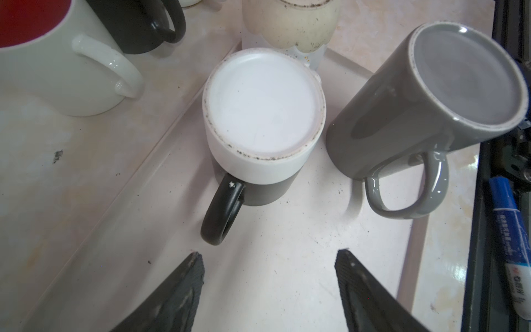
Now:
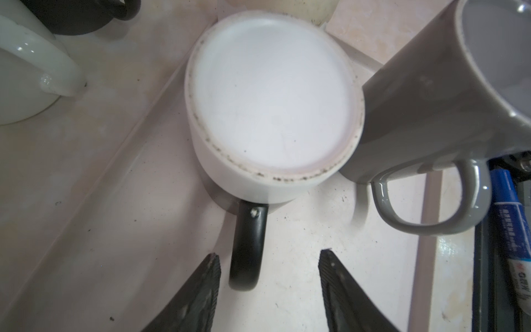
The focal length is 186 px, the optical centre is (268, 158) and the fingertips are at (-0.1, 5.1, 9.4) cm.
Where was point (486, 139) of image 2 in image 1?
[450, 136]
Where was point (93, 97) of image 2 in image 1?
[147, 99]
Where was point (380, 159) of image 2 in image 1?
[368, 155]
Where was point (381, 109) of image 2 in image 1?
[370, 113]
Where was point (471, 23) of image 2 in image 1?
[423, 47]
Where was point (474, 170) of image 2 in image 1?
[436, 161]
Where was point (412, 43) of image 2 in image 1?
[387, 62]
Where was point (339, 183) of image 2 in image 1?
[336, 178]
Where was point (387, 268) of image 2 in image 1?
[377, 255]
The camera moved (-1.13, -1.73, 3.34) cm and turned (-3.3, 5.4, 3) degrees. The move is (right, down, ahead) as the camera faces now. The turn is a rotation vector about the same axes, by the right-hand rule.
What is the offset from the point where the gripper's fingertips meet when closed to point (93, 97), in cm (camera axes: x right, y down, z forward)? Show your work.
Same point in image 1: (147, 99)
Lens distortion: small
Corrected for the turn = (147, 99) rotated by (3.3, -5.4, -3) degrees = (114, 90)
Shift in x = 114 - 93 = 21 px
Pixels from centre = 114 - 268 = -154 px
Depth = (focal length * move right - pixels from centre * move ahead) / shift = (186 * (-1.13) - (-154) * 3.34) / 21 = (-210.18 - (-514.36)) / 21 = 304.18 / 21 = 14.5 cm
Right of the camera: about -13.7 cm
Down from the camera: about -4.4 cm
Offset = (right, down, depth) - fingertips = (-13.7, -4.4, 14.5) - (-0.1, 5.1, 9.4) = (-13.6, -9.5, 5.1) cm
Between the fingers? no
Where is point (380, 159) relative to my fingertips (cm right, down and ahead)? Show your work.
Same point in image 1: (368, 155)
Lens distortion: small
Corrected for the turn = (368, 155) rotated by (3.3, -5.4, -3) degrees = (346, 140)
Shift in x = 346 - 380 = -34 px
Pixels from centre = 346 - 268 = 78 px
Depth = (focal length * move right - pixels from centre * move ahead) / shift = (186 * (-1.13) - 78 * 3.34) / (-34) = (-210.18 - 260.52) / (-34) = -470.7 / (-34) = 13.8 cm
Right of the camera = (x - centre x) * depth / focal length = (380 - 268) * 13.8 / 186 = 8.3 cm
Down from the camera = (y - centre y) * depth / focal length = (159 - 158) * 13.8 / 186 = 0.1 cm
Offset = (right, down, depth) - fingertips = (8.3, 0.1, 13.8) - (-0.1, 5.1, 9.4) = (8.4, -5.0, 4.4) cm
Between the fingers? no
